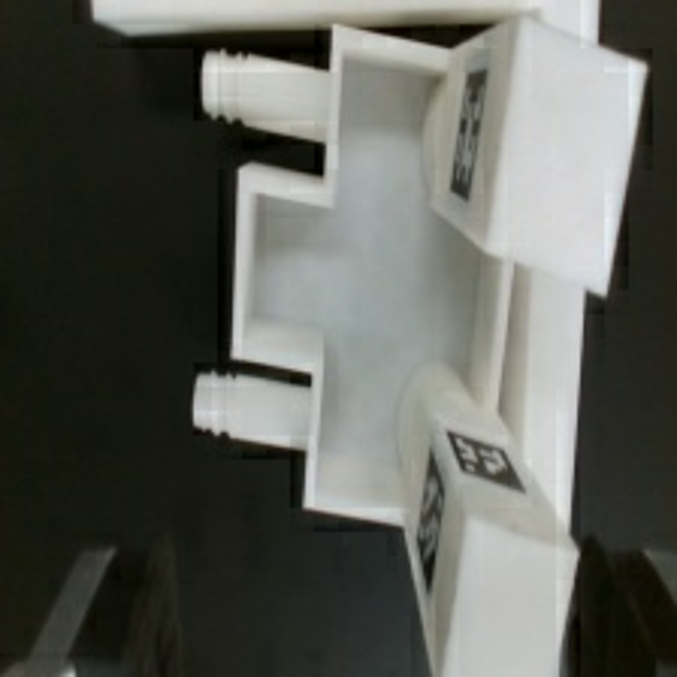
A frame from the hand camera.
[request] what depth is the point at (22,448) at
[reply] Approx. 20.8 cm
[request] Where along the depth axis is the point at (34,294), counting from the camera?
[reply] Approx. 20.0 cm
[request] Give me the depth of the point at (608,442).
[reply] Approx. 21.8 cm
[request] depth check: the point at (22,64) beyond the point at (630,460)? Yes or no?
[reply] No
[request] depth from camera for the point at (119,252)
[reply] Approx. 19.9 cm
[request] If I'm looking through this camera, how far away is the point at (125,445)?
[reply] Approx. 21.0 cm
